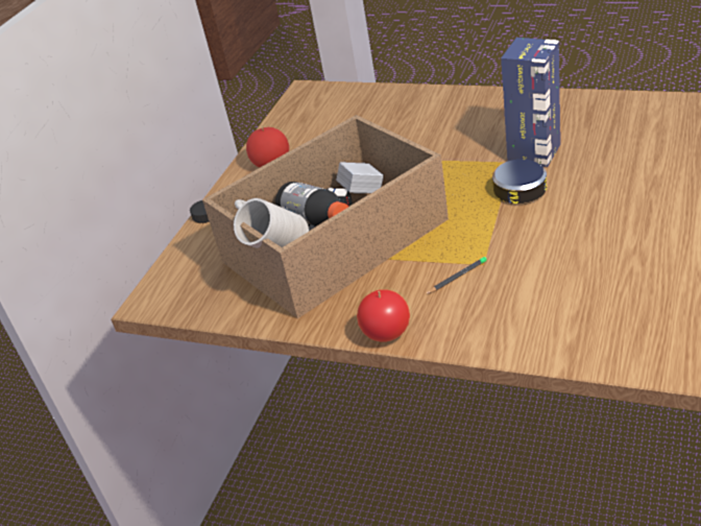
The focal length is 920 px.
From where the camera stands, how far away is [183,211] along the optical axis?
189.3 cm

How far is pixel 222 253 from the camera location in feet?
4.65

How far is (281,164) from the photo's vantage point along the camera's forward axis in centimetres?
142.5

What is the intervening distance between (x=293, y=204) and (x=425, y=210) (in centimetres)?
19.9

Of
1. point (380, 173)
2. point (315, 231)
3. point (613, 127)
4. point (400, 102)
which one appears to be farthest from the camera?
point (400, 102)

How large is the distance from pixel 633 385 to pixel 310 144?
628 mm

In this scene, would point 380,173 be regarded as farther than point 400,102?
No

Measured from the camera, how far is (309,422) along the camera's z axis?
227.2cm

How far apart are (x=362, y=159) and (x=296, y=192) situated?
190 millimetres

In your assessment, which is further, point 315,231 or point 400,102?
point 400,102

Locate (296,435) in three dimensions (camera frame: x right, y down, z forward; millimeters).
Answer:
(-131, 422, 2244)

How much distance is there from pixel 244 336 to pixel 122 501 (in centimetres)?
67.0

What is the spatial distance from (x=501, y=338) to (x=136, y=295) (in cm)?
56.6

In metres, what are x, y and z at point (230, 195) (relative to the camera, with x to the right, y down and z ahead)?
(-0.181, -0.101, 1.387)

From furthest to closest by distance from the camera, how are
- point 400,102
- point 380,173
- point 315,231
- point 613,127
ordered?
point 400,102
point 613,127
point 380,173
point 315,231

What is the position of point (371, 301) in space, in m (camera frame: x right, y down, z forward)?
(0.028, 0.050, 1.213)

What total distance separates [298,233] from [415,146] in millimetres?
232

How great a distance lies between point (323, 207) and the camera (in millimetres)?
1341

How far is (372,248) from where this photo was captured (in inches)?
53.11

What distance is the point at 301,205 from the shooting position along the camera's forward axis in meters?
1.36

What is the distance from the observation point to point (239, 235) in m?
1.29

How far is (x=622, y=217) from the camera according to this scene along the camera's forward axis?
1.37 metres
